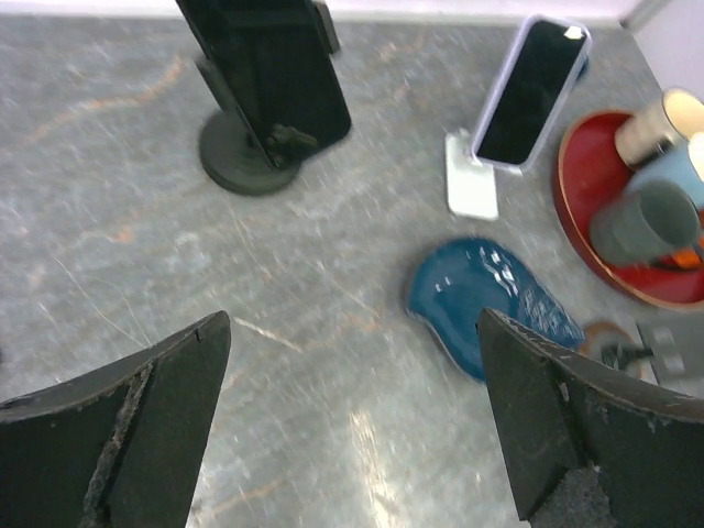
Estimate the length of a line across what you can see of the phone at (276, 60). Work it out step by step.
Physical size ≈ 7.1 cm
Opposite edges: (229, 86), (323, 36)
Size in the image = √((323 − 229)² + (86 − 36)²) = 106 px
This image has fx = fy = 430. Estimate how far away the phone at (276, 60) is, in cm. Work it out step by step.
Depth = focal length × physical size / size in the image = 430 × 7.1 / 106 = 28.8 cm
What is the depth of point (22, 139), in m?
0.410
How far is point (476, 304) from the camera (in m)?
0.477
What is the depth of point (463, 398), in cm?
44.9
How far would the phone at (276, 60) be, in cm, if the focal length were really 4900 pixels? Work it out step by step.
Depth = focal length × physical size / size in the image = 4900 × 7.1 / 106 = 328.2 cm
